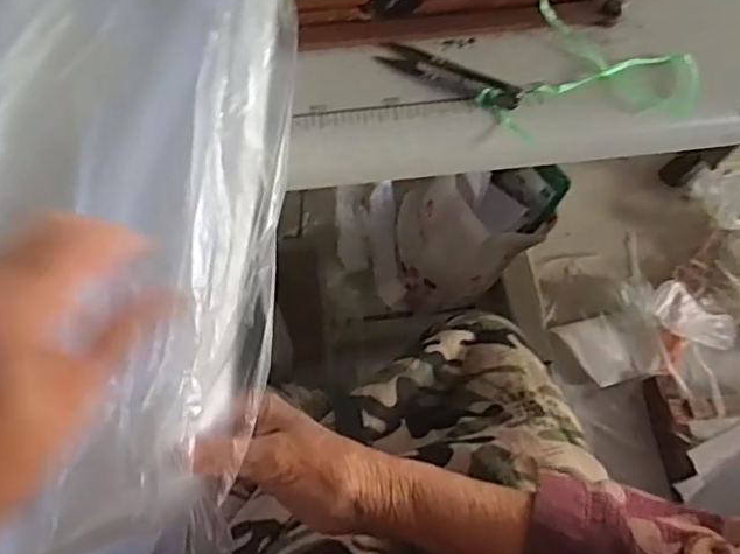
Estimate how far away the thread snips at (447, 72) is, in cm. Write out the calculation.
Edges: (381, 46), (519, 99)
True span ≈ 10.2 cm
Span in the image = √((519 - 381)² + (99 - 46)²) = 148 px
Focal length ≈ 660 px
Depth = focal length × true span / span in the image = 660 × 10.2 / 148 = 45.5 cm
